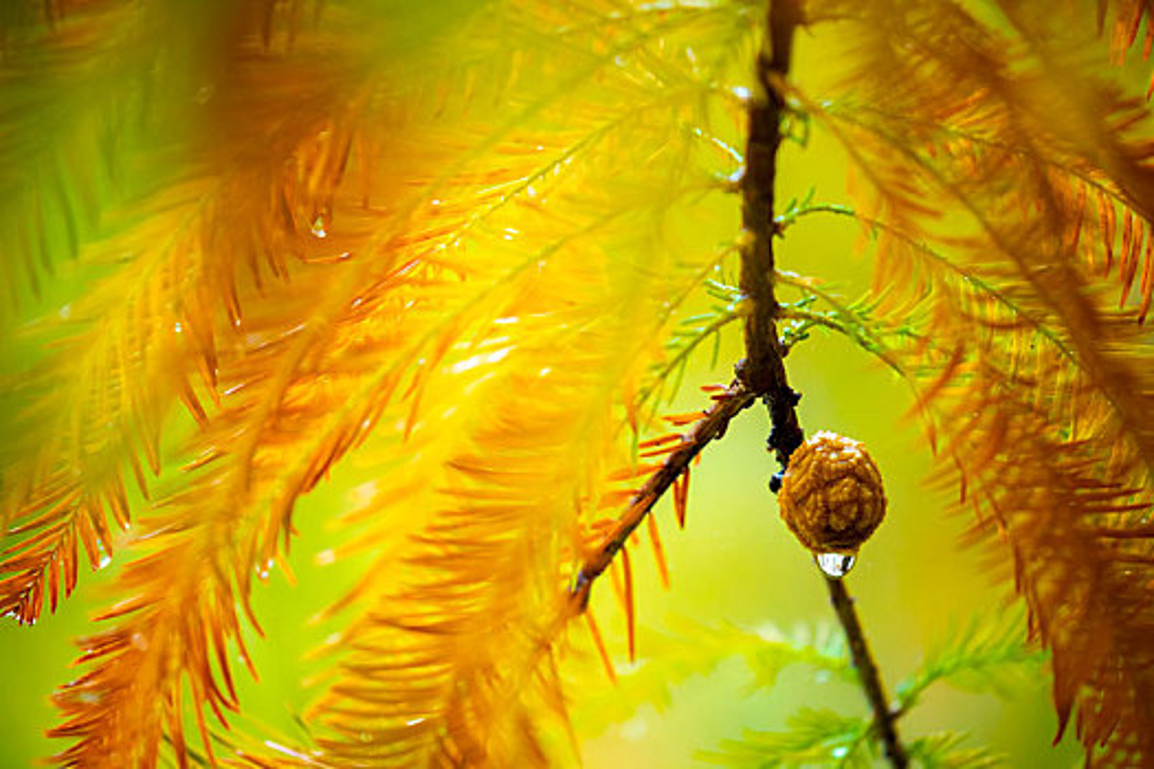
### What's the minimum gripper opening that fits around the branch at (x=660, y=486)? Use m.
0.003 m.

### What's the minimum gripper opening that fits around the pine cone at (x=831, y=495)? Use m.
0.016 m.

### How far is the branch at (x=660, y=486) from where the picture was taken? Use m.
0.251 m.

